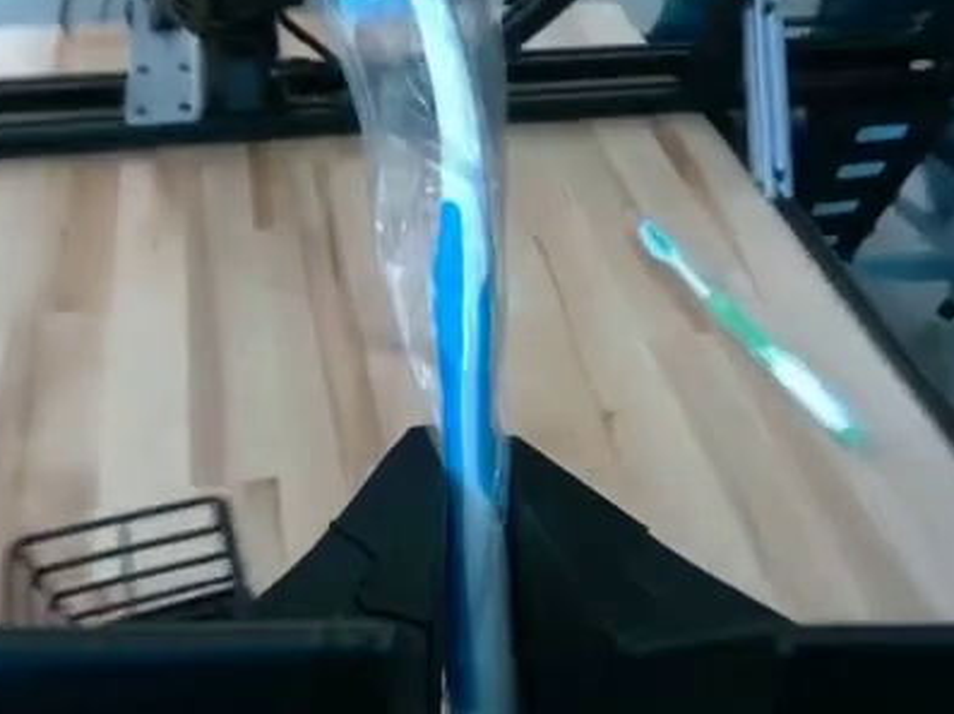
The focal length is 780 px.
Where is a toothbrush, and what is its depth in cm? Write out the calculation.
Position in the image: (784, 366)
Opposite edges: (642, 222), (861, 442)
Span in pixels = sqrt((861 - 642)**2 + (442 - 222)**2) = 310 px
True span ~ 18.7 cm
Depth = focal length * true span / span in pixels = 780 * 18.7 / 310 = 47.1 cm
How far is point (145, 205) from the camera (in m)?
0.519
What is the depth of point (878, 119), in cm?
64.6
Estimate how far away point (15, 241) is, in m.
0.491
